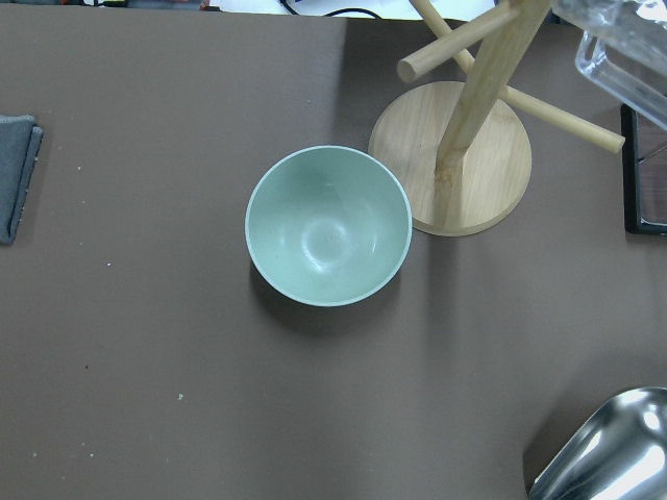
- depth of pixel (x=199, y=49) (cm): 49.2
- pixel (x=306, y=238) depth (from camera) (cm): 43.6
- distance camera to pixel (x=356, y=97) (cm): 47.6
